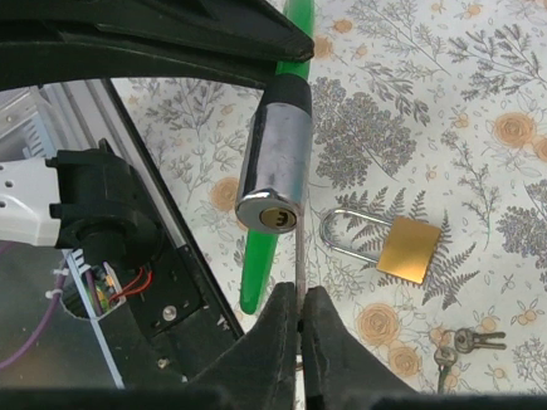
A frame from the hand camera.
Which direction, left or right from the camera's perspective, does the brass padlock at x=413, y=237 travel if someone pushes it directly toward the cylinder at x=272, y=186?
Options: right | left
Answer: left
To tow the cylinder at x=272, y=186 over to the brass padlock at x=413, y=237, which way should the robot drag it, right or left?
Options: left | right
Answer: right
